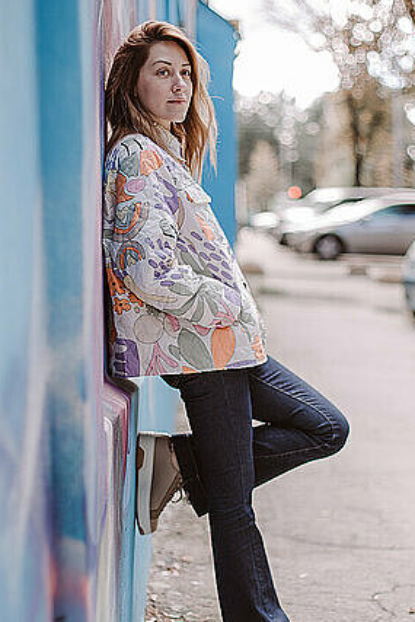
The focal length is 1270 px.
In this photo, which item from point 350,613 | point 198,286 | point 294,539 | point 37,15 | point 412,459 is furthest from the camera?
point 412,459

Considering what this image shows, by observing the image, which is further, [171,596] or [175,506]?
[175,506]

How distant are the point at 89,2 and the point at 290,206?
38.5 metres

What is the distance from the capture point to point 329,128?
190 feet

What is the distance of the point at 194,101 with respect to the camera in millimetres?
3493

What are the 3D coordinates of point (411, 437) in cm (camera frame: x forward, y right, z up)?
(769, 123, -77)

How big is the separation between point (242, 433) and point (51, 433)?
1213mm

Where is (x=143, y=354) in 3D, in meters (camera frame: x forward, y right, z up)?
(3.13, -0.16, -0.11)

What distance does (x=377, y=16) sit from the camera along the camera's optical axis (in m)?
22.6

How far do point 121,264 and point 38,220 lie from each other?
34.9 inches

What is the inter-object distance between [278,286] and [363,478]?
14600mm

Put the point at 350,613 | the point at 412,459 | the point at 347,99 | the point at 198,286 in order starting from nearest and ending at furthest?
the point at 198,286 → the point at 350,613 → the point at 412,459 → the point at 347,99

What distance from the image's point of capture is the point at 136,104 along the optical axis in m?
3.30

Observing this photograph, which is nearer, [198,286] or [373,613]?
[198,286]

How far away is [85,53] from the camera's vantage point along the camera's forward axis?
231 centimetres

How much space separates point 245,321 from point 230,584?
76cm

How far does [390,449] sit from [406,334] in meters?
6.55

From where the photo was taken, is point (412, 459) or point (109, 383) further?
point (412, 459)

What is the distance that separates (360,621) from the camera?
4348 millimetres

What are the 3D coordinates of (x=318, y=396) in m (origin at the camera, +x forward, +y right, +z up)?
(3.68, 0.32, -0.25)

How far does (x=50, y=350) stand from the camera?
2216 mm

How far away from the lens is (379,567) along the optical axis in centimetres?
499

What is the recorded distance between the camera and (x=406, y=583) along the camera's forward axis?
477 cm
